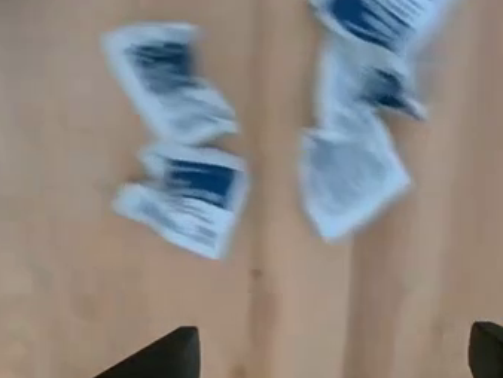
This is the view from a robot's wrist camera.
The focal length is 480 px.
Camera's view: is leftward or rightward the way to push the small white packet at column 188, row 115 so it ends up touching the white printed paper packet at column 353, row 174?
rightward
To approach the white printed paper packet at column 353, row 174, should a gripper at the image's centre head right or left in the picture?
right
